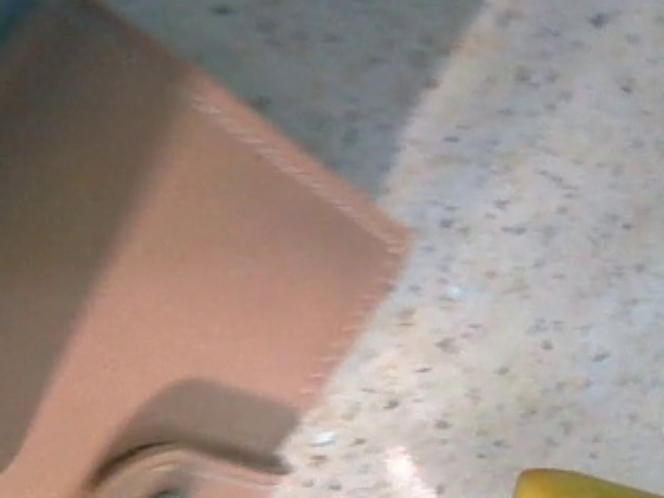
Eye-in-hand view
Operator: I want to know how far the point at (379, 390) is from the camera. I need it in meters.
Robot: ~0.181 meters.
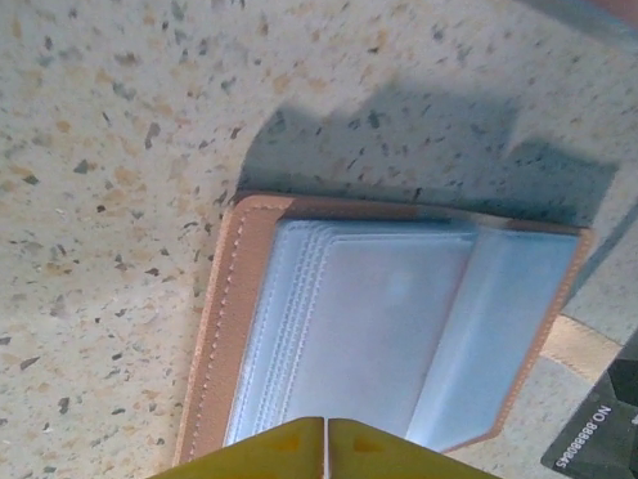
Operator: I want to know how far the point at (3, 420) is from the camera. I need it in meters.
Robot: ~0.102 meters.
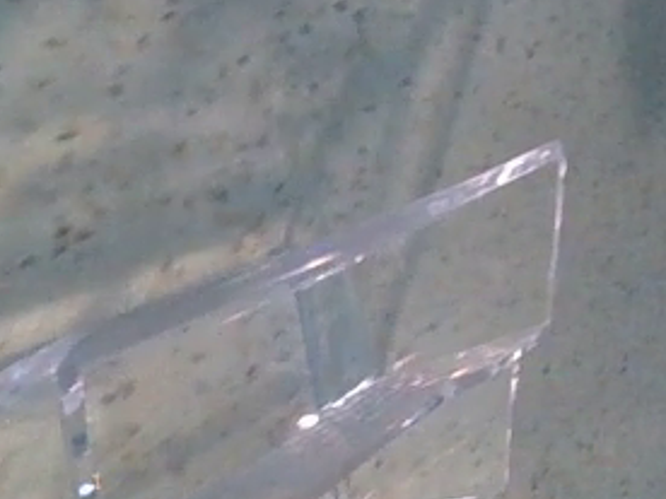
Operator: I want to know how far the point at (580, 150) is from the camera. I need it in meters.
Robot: ~0.322 meters.
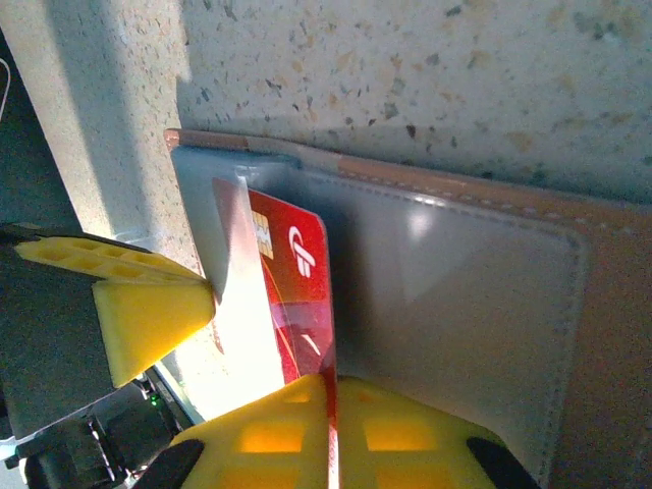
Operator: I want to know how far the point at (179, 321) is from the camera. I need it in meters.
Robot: ~0.135 meters.
